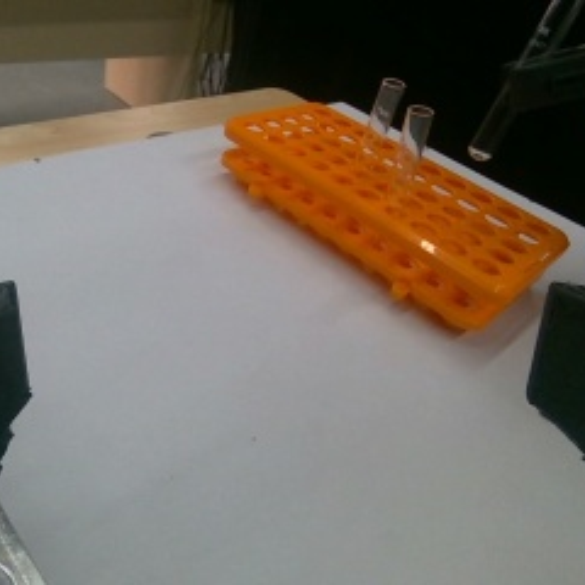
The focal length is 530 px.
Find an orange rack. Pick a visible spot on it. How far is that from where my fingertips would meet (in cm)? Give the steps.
Where the fingertips would meet: pixel (268, 301), depth ≈ 11.2 cm
Orange rack: pixel (459, 249), depth ≈ 33.5 cm
Forward = object depth − fingertip depth = 33.5 − 11.2 = 22.3 cm
Right of the fingertips ≈ 14.1 cm
Down from the fingertips ≈ -2.9 cm
Total distance = √(forward² + right² + down²) = √(22.3² + 14.1² + (-2.9)²) = 26.5 cm
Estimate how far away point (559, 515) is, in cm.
25.2
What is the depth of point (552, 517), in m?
0.251
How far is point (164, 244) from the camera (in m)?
0.361
